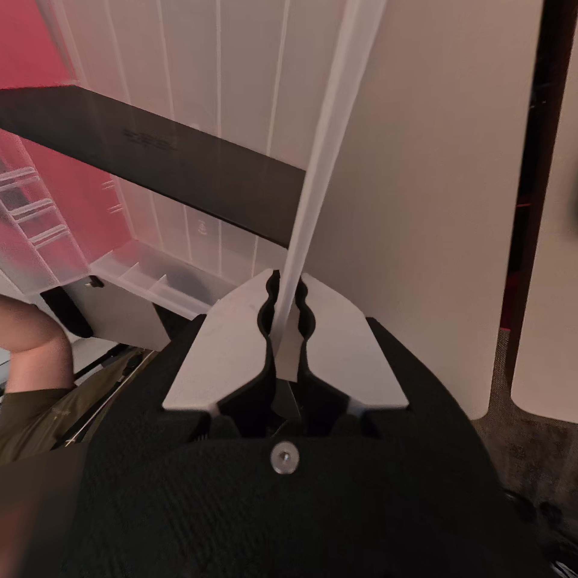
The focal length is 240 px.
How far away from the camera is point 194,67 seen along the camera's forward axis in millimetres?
129

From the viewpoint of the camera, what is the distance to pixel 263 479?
4.7cm

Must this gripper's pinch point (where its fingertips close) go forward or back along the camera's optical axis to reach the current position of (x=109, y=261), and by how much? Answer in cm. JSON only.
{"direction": "forward", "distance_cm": 8.1}

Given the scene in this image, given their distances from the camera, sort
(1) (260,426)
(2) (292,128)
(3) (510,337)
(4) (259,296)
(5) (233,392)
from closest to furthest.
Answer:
(5) (233,392) → (4) (259,296) → (2) (292,128) → (3) (510,337) → (1) (260,426)

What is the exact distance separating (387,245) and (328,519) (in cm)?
19.6

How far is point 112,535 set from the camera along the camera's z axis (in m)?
0.04

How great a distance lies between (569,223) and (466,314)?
0.09 m

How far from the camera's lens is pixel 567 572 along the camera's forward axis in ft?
3.71

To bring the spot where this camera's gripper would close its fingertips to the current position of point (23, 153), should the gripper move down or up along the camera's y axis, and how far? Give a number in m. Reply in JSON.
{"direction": "up", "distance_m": 0.080}

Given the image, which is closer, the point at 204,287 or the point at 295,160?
the point at 295,160

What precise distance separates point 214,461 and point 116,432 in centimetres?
2.8

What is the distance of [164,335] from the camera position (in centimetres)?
48.2

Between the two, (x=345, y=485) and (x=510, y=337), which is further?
(x=510, y=337)

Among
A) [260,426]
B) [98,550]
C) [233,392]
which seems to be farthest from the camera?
[260,426]

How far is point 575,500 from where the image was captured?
1050 mm

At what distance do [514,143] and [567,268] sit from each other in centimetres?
10.3

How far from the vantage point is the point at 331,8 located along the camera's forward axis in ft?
0.34

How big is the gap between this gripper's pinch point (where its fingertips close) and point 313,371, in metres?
0.08

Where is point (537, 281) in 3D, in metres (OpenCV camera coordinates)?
(0.194, -0.006, 0.190)

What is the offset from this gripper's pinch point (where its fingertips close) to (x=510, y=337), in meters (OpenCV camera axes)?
(0.196, 0.050, 0.068)

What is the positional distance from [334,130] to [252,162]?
0.08 metres

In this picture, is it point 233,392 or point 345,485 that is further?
point 233,392

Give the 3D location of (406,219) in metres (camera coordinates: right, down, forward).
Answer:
(0.092, -0.055, 0.190)

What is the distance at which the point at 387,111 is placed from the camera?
163mm

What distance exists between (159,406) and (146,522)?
26mm

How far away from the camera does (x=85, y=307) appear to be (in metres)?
0.60

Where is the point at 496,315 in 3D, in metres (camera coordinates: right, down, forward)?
(0.165, 0.021, 0.193)
